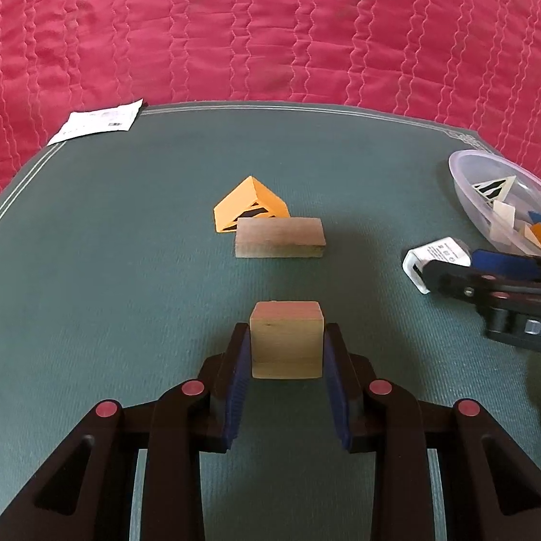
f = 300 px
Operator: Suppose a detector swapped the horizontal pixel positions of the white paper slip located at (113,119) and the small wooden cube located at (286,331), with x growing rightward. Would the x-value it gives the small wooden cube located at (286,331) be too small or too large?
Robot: Too small.
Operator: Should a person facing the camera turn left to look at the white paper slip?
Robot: No.
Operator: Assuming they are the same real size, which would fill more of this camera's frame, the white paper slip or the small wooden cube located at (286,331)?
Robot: The small wooden cube.
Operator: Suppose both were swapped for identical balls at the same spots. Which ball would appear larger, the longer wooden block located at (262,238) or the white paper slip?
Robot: The longer wooden block.
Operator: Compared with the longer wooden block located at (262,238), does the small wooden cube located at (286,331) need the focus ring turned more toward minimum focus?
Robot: Yes.
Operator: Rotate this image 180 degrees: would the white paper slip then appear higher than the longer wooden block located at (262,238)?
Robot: No.
